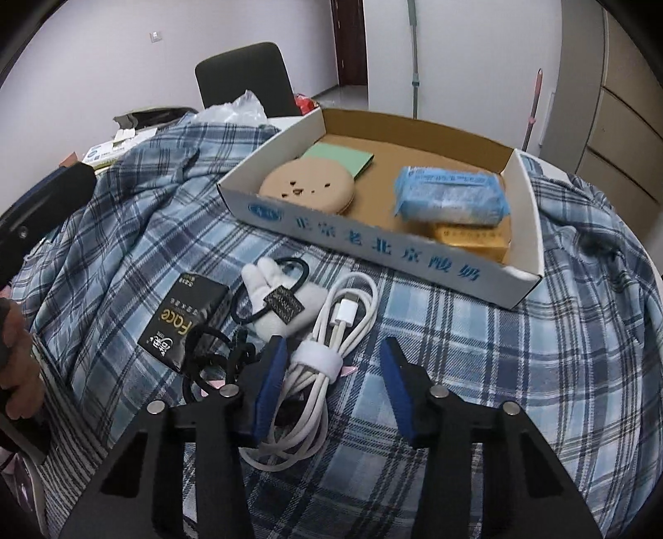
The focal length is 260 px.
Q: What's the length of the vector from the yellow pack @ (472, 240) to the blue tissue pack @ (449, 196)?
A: around 1.3 inches
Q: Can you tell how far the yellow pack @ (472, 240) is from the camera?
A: around 5.9 inches
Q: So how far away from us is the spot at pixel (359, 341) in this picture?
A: around 5.3 inches
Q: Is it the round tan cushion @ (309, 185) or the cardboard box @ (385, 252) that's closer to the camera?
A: the cardboard box
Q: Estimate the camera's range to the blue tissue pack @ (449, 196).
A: around 5.7 inches
